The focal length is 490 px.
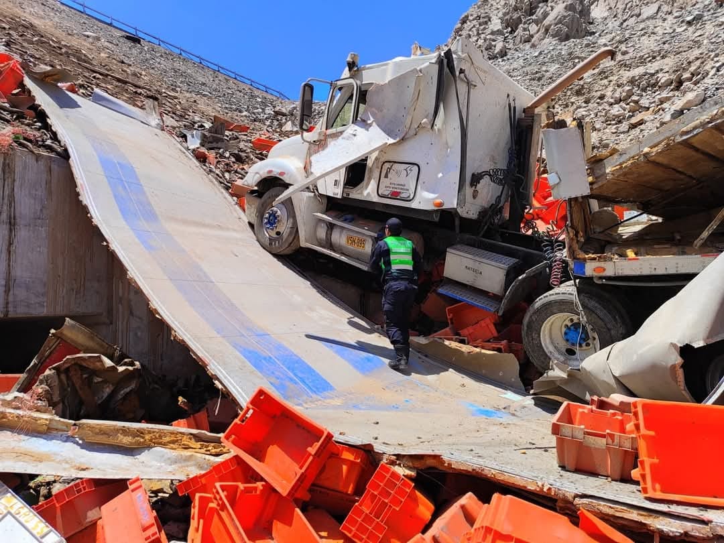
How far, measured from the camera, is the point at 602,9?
30.7m

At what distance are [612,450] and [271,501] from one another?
1707 millimetres

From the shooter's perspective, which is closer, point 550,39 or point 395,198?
point 395,198

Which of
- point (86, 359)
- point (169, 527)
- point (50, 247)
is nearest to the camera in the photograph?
point (169, 527)

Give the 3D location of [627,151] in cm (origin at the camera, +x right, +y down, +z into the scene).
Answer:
(215, -97, 393)

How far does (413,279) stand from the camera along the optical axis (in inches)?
203

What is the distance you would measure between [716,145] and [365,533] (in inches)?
147

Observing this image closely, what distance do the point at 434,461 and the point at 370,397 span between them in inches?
63.1

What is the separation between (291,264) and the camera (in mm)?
6953

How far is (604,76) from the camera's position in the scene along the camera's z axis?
62.5 feet

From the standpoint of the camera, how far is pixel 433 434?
10.6 feet

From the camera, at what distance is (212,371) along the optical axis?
3557mm

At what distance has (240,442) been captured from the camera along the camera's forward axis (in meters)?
2.75

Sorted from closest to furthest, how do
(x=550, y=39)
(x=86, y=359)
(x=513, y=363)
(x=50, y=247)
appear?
(x=86, y=359) < (x=513, y=363) < (x=50, y=247) < (x=550, y=39)

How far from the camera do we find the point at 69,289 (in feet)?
18.8

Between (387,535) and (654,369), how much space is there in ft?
6.34

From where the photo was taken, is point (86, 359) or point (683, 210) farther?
point (683, 210)

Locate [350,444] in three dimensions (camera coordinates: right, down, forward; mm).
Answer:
(-62, 973, 2729)

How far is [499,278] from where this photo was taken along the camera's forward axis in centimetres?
528

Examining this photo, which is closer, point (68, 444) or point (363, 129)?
point (68, 444)

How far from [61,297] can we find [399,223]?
4.01 meters

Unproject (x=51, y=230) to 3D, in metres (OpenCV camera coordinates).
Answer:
(-3.63, -0.47, 5.69)

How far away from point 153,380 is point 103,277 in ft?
6.57
